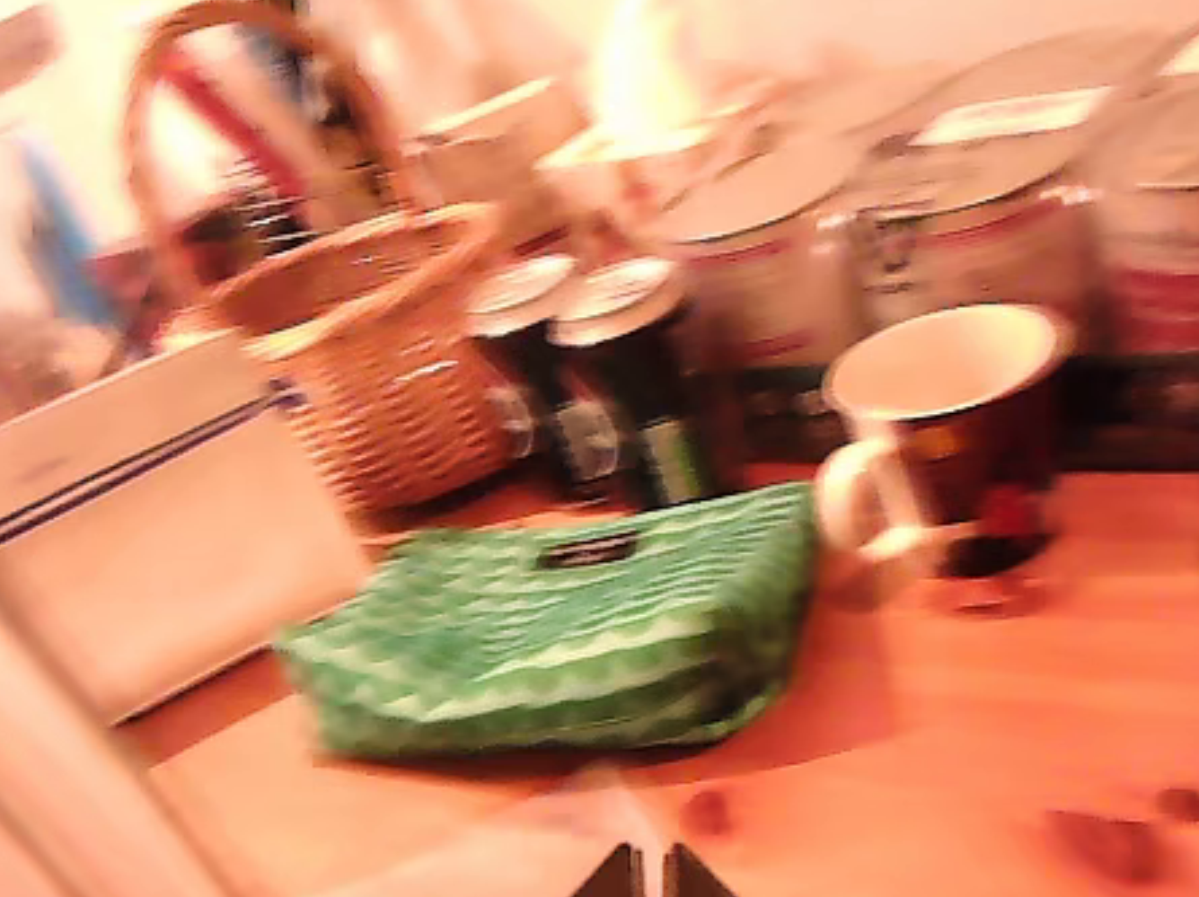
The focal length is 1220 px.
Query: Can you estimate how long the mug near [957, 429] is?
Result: 10.4 cm
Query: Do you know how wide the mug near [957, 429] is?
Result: 7.4 cm
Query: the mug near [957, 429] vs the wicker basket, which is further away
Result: the wicker basket
